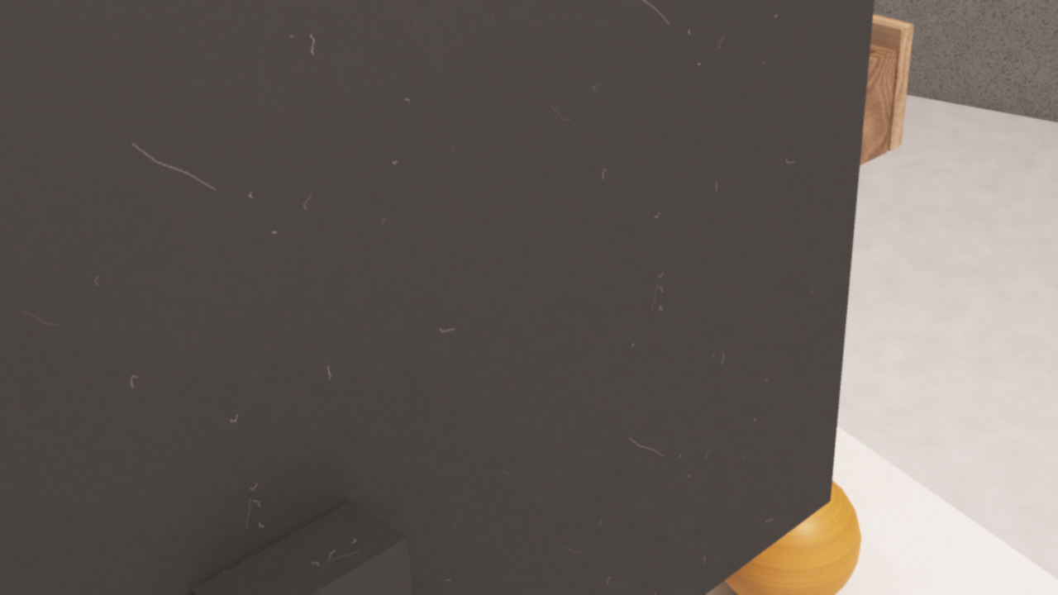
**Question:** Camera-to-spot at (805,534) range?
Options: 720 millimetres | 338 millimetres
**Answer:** 720 millimetres

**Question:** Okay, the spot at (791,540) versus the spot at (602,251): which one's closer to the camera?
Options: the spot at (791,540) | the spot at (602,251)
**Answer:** the spot at (602,251)

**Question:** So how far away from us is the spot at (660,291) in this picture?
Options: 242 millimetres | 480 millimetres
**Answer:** 480 millimetres

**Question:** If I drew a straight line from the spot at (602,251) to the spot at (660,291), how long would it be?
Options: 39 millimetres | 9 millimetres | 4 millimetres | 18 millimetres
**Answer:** 39 millimetres

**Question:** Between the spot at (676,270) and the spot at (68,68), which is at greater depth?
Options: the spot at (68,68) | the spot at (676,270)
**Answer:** the spot at (676,270)

